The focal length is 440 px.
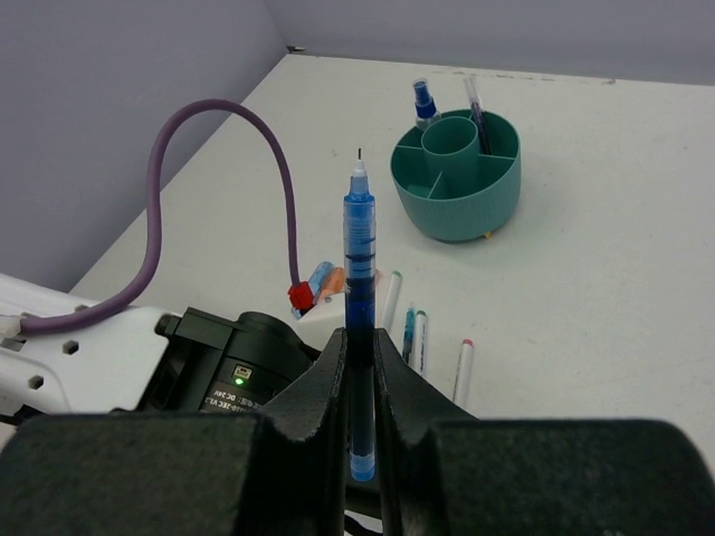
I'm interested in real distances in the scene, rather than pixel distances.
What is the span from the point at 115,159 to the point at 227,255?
311 millimetres

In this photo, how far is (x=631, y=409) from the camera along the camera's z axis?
0.39m

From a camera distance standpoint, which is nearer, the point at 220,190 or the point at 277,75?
the point at 220,190

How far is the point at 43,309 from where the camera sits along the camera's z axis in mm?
192

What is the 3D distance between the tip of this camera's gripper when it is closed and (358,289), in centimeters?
2.1

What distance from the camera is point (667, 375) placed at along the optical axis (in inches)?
15.73

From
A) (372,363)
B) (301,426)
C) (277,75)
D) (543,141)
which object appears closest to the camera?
(301,426)

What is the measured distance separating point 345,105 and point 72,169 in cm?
47.4

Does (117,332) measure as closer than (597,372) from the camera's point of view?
Yes

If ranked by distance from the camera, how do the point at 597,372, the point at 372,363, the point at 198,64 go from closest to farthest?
the point at 372,363 < the point at 597,372 < the point at 198,64

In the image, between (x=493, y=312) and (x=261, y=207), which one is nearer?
(x=493, y=312)

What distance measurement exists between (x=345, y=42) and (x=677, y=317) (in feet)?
2.53

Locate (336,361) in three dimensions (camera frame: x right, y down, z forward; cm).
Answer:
(-0.8, 2.2, 11.4)

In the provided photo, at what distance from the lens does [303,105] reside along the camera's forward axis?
0.82m

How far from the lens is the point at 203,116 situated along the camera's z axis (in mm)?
880

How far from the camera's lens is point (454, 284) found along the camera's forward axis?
519 mm

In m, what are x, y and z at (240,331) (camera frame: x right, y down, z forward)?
(-0.058, 0.026, 0.204)

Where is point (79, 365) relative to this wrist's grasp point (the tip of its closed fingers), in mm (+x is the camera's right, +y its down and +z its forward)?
(-121, 21, 36)

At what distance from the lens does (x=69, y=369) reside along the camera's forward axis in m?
0.18

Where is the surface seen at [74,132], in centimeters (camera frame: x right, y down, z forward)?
(-47.6, -23.2, 70.7)

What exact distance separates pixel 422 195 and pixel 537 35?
0.35m

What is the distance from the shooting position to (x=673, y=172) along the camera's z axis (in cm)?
51.1

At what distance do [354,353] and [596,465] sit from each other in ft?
0.36

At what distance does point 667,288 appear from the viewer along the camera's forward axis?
44.2 centimetres

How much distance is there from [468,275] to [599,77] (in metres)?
0.38

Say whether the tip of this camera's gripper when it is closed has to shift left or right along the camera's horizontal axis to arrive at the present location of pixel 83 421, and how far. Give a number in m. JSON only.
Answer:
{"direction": "left", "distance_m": 0.021}

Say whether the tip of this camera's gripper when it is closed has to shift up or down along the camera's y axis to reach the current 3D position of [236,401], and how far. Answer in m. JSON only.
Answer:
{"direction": "down", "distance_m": 0.037}
